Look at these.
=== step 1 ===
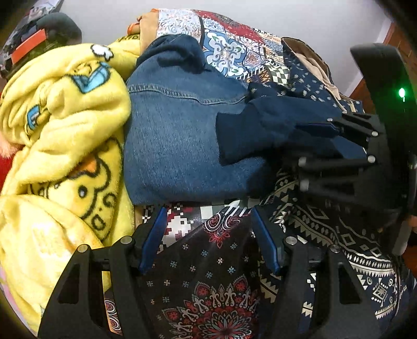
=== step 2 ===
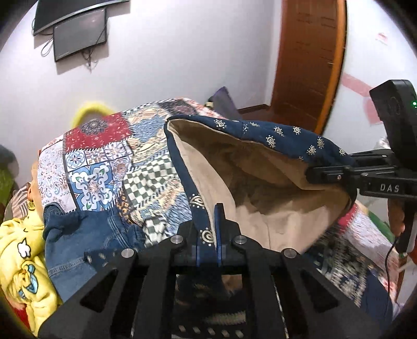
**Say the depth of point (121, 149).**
414 mm, roughly.

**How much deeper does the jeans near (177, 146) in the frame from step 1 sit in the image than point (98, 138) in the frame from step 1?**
Something like 43 mm.

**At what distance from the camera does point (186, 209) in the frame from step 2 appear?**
The camera is 272 mm from point (186, 209) in the frame from step 2.

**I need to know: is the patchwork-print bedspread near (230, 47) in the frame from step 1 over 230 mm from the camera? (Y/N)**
Y

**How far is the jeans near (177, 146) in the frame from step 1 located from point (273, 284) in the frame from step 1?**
Around 145 mm, point to point.

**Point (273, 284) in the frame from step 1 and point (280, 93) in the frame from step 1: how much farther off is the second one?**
136 mm.

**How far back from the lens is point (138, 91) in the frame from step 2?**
1030 mm from the camera.

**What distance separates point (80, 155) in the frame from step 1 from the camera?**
Around 98 mm.

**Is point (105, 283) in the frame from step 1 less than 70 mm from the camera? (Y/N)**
N

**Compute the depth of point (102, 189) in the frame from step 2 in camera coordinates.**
I'd estimate 344 mm.

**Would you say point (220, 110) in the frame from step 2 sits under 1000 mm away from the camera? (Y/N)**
N

